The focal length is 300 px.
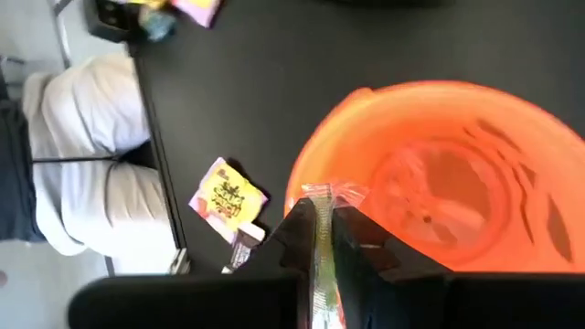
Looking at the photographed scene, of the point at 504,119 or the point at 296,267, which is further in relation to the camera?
the point at 504,119

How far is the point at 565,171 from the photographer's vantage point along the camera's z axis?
126mm

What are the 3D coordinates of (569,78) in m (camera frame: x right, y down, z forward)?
(0.190, -0.058, 0.202)

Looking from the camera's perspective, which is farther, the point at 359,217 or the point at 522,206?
the point at 522,206

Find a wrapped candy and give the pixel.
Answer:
[320, 229]

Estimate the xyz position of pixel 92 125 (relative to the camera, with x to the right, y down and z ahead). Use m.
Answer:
(-0.467, -0.087, 0.692)

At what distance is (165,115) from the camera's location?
385 mm

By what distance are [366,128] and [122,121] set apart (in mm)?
688

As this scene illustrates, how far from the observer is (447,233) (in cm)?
23.7

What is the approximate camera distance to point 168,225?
2.242 feet

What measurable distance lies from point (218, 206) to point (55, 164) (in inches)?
23.54

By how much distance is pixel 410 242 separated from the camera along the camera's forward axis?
0.250m

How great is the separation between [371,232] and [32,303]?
289.7 centimetres

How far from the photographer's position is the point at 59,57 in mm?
1991

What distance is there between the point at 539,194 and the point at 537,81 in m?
0.094

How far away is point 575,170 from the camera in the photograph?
0.118 m

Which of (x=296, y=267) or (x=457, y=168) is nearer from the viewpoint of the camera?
(x=296, y=267)

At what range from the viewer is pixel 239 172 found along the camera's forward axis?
334 millimetres
